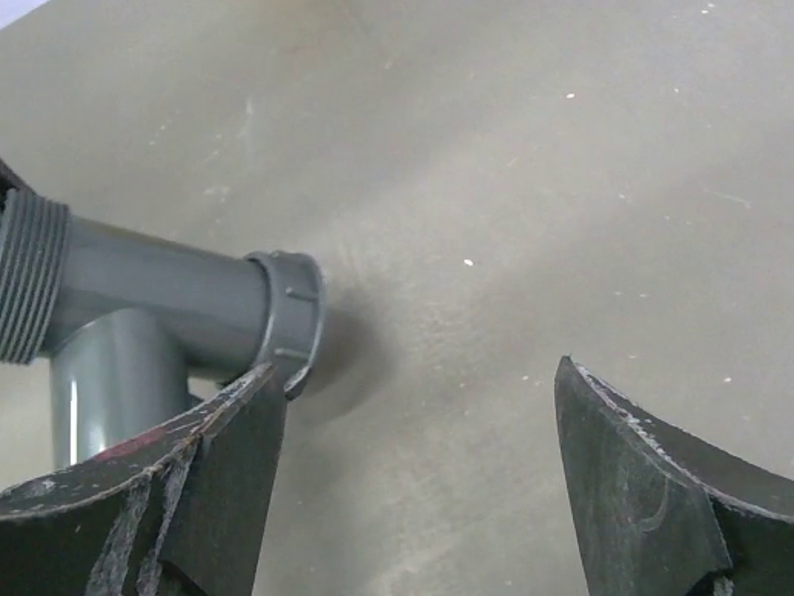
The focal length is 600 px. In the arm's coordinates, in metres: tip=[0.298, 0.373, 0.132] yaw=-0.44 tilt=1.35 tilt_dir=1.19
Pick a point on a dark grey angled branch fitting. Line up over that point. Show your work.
Dark grey angled branch fitting: pixel (132, 314)
Where the gripper would land: (490, 467)
Gap right in the picture ≈ -0.107 m
Gap up in the picture ≈ 0.037 m
Picture right, in the arm's axes = (cos(yaw), sin(yaw)) = (cos(-0.44), sin(-0.44)) = (0.905, -0.426)
Picture up, in the arm's axes = (-sin(yaw), cos(yaw)) = (0.426, 0.905)
Move = gap right × picture right + gap up × picture up = -0.107 × (0.905, -0.426) + 0.037 × (0.426, 0.905) = (-0.081, 0.079) m
Target = tip + move = (0.298, 0.373) + (-0.081, 0.079) = (0.217, 0.452) m
Length of the move = √((-0.081)² + 0.079²) = 0.113 m
Lined up already (within 0.02 m)? 0.113 ≥ 0.02, so no
